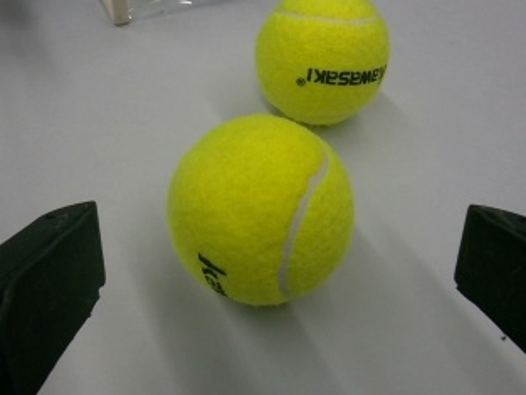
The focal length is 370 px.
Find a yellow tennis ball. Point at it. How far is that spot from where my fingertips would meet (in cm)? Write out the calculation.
Where the fingertips would meet: at (276, 220), depth: about 11.2 cm
Yellow tennis ball: at (259, 199), depth: about 10.3 cm
Ahead = object depth - fingertip depth = 10.3 - 11.2 = -0.9 cm
Right of the fingertips: about -0.6 cm
Down from the fingertips: about -0.7 cm
Distance = sqrt(ahead^2 + right^2 + down^2) = sqrt((-0.9)^2 + (-0.6)^2 + (-0.7)^2) = 1.3 cm
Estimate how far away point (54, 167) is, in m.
0.18
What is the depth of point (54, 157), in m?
0.18
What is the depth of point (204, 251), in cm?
11.0
